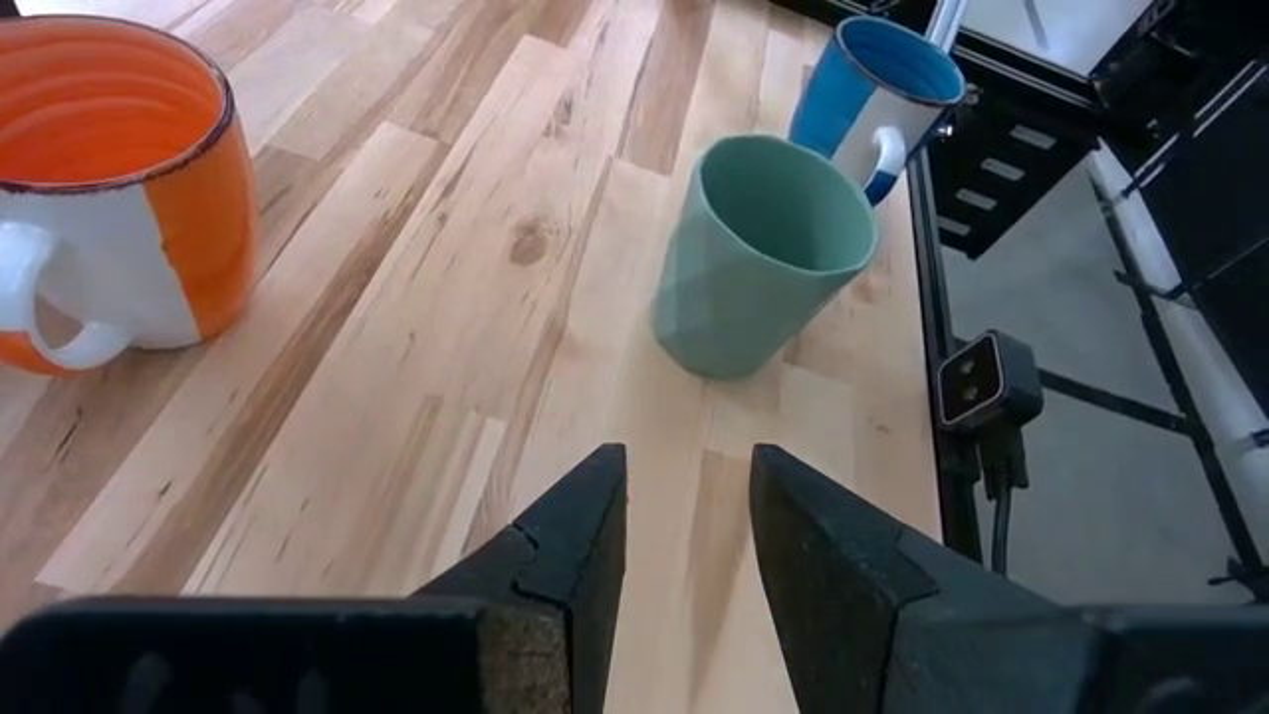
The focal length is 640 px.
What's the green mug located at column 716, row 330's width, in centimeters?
About 7.8 cm across.
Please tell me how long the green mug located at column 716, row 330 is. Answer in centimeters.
Roughly 12.2 cm at its longest.
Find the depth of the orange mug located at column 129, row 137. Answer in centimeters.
Looks like 25.3 cm.
